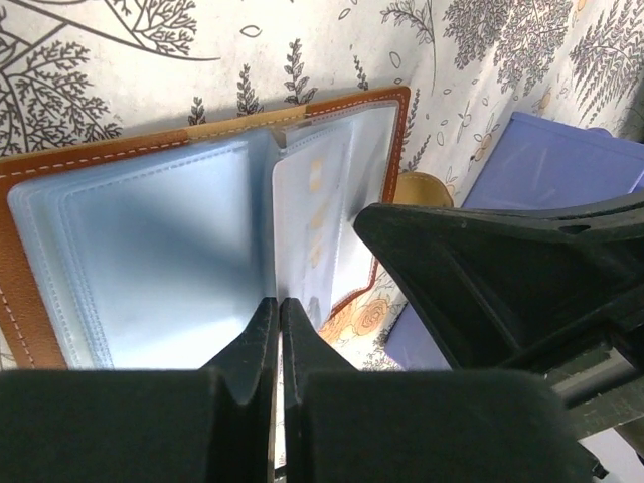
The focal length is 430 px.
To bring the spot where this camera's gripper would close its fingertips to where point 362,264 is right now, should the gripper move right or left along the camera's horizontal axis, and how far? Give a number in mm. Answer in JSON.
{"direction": "right", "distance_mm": 33}

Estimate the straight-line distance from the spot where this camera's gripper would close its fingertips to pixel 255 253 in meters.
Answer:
0.019

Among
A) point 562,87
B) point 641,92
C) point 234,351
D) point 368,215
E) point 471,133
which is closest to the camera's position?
point 234,351

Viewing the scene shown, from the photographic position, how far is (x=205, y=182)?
124mm

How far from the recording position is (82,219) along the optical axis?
10.3 cm

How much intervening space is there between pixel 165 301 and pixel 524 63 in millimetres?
220

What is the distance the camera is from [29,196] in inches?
3.68

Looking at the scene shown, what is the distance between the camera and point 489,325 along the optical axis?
0.159 metres

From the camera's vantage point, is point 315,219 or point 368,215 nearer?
point 315,219

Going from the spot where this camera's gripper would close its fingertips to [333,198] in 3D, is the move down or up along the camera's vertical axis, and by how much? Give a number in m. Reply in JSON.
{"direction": "up", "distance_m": 0.036}

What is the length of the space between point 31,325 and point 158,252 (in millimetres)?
38

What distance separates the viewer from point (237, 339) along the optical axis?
10.0 centimetres

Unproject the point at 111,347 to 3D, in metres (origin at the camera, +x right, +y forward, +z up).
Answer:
(-0.063, 0.123, -0.032)

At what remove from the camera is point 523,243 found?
14.7 centimetres

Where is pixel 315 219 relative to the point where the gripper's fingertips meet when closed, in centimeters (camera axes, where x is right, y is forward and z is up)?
(1.1, 0.9, 2.8)

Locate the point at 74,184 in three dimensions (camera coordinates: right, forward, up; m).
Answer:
(-0.059, 0.099, 0.014)

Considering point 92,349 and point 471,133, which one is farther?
point 471,133

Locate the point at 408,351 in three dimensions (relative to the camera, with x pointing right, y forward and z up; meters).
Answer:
(0.053, 0.272, -0.068)

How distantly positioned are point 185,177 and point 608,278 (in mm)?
128

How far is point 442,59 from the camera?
0.188 m

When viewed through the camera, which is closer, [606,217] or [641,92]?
[606,217]

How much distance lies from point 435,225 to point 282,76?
7.6 cm

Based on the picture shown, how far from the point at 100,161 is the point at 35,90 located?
21mm

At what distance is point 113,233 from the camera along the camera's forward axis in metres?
0.110

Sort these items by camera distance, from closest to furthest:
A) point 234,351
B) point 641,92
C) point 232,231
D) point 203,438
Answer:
point 203,438
point 234,351
point 232,231
point 641,92

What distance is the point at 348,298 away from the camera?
219 mm

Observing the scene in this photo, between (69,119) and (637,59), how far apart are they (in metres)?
0.411
